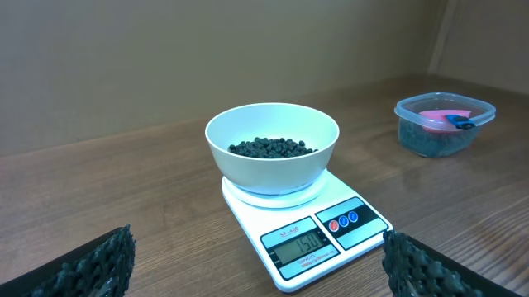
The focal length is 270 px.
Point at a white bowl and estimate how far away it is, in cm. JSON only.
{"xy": [270, 176], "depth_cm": 28.5}
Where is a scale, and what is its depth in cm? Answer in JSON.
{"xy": [312, 227], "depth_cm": 30.0}
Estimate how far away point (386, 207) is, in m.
0.358
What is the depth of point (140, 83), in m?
0.549
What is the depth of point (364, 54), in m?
0.796
